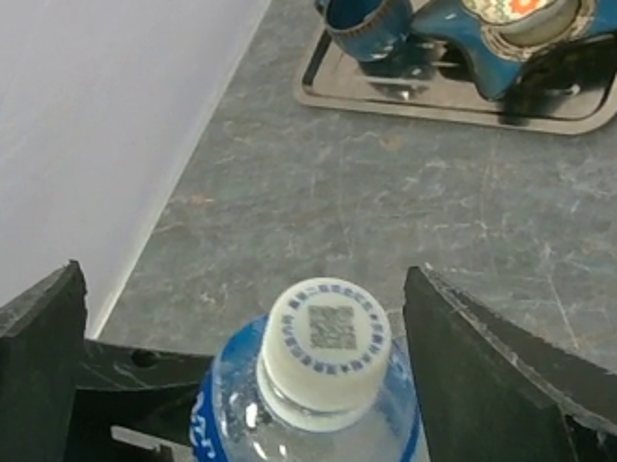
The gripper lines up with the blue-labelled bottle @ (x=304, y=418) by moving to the right.
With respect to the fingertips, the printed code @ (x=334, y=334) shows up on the right side of the frame.
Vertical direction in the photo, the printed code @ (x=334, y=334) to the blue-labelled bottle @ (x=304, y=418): down.
